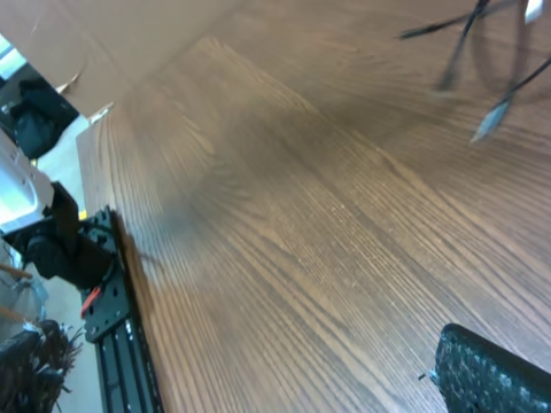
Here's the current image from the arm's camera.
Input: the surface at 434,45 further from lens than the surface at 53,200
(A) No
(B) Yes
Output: B
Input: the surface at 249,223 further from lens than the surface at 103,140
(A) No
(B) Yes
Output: A
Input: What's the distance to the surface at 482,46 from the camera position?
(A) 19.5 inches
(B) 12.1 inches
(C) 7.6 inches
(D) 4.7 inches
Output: A
